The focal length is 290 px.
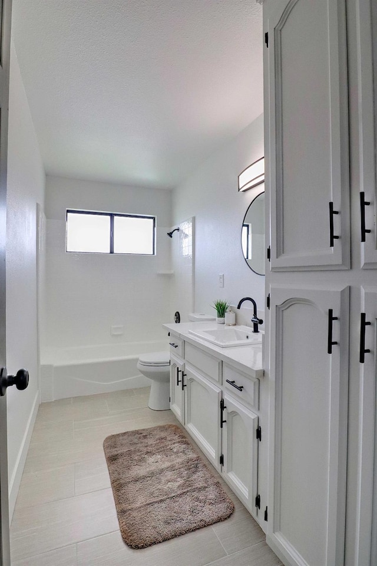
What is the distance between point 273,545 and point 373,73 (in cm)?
187

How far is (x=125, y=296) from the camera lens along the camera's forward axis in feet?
14.0

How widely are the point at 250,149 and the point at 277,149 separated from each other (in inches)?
54.1

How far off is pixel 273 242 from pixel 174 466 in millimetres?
1650

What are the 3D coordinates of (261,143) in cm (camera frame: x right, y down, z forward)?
(58, -110, 234)

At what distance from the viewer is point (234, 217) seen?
2.73 metres

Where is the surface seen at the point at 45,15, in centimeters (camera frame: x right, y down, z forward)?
(-73, -136, 150)

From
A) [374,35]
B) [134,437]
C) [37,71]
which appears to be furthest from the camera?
[134,437]

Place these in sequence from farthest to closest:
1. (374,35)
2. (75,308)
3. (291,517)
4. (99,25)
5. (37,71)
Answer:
(75,308) > (37,71) > (99,25) > (291,517) > (374,35)

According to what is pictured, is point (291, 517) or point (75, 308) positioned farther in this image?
point (75, 308)

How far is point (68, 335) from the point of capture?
12.9ft

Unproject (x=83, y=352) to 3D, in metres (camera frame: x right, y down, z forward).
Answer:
(-1.39, 0.92, 3.91)

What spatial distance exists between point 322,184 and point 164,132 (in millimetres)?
2053

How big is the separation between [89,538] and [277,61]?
2.37m

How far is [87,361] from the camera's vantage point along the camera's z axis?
3.37 m

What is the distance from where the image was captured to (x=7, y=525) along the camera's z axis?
83 cm

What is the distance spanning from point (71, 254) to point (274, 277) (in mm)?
3327

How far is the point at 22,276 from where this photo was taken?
2178 millimetres

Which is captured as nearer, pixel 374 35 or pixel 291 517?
pixel 374 35

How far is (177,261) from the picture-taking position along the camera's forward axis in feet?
13.8

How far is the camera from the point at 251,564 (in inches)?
51.9

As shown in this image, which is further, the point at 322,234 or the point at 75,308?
the point at 75,308

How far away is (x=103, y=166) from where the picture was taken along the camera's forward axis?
137 inches
